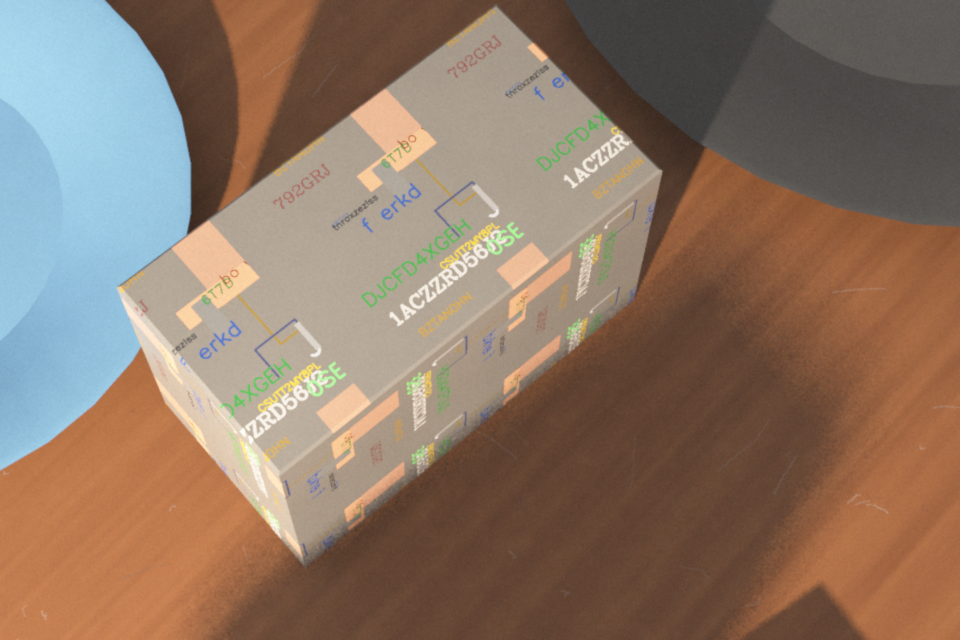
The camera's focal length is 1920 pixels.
For the surface at column 630, row 443 and the box seen at column 396, row 281, whose distance to the camera is larger?
[A] the box seen at column 396, row 281
[B] the surface at column 630, row 443
B
Which one is more in the foreground, the surface at column 814, row 98 or the surface at column 176, row 301?
[A] the surface at column 176, row 301
[B] the surface at column 814, row 98
A
From this vantage point, how far off is the surface at column 155, row 321?
[A] 88.3 centimetres
[B] 45.2 centimetres
[C] 172.3 centimetres
B
Tell me which of the surface at column 413, row 283 and the surface at column 238, row 180 is more distant from the lens.
[A] the surface at column 238, row 180
[B] the surface at column 413, row 283
A
